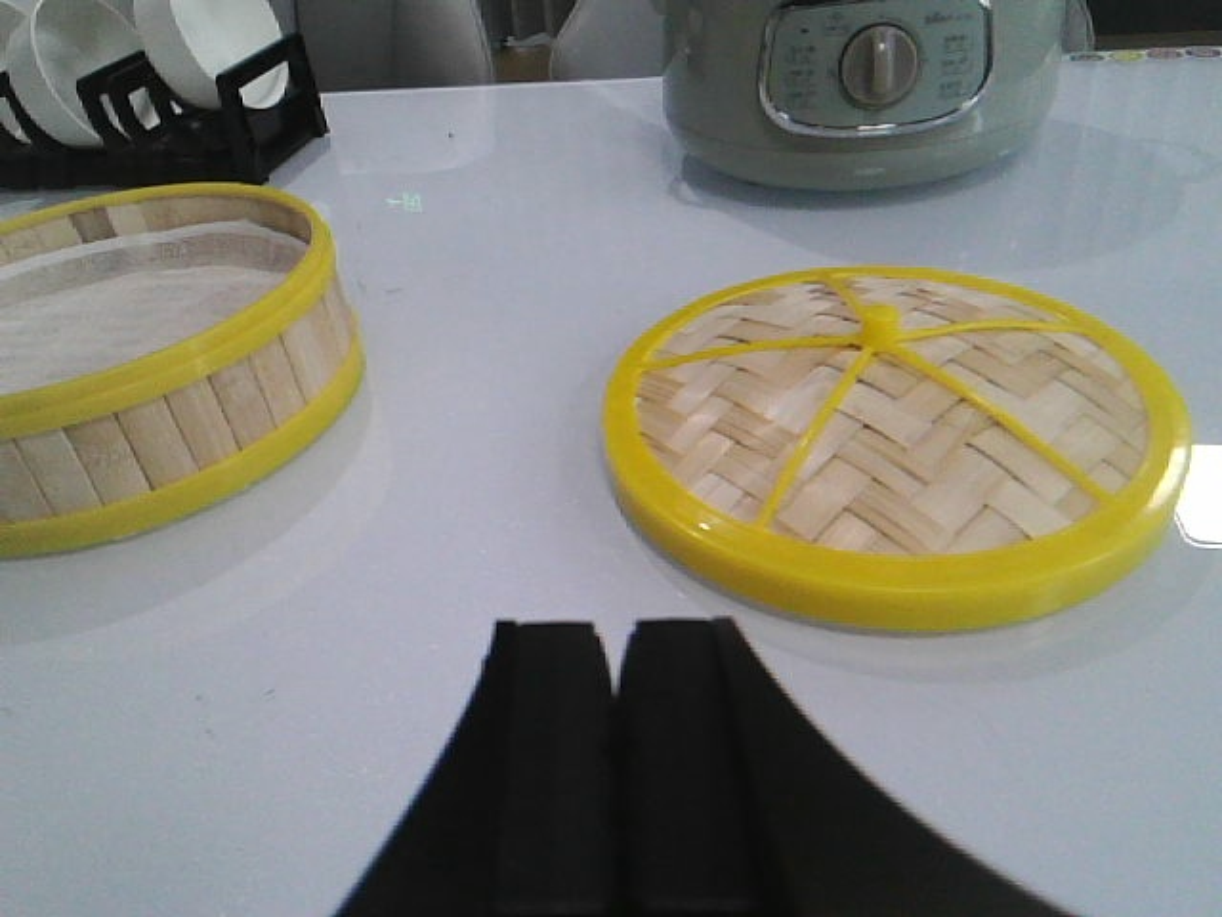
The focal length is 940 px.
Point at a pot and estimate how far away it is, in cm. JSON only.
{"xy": [860, 86], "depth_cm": 49.8}
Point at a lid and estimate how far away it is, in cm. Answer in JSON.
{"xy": [896, 440], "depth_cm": 32.5}
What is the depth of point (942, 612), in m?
0.291
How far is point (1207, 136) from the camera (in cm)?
59.9
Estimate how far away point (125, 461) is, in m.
0.360
